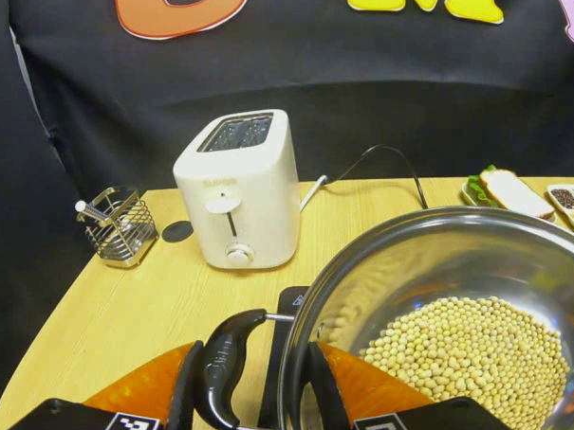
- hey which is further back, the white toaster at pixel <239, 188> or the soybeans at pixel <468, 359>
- the white toaster
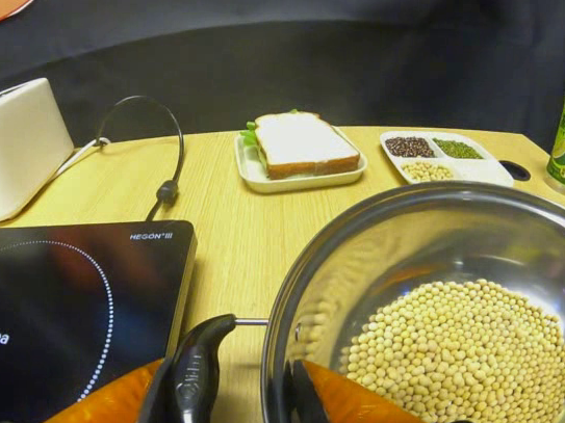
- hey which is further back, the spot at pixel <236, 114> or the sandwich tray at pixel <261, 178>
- the spot at pixel <236, 114>
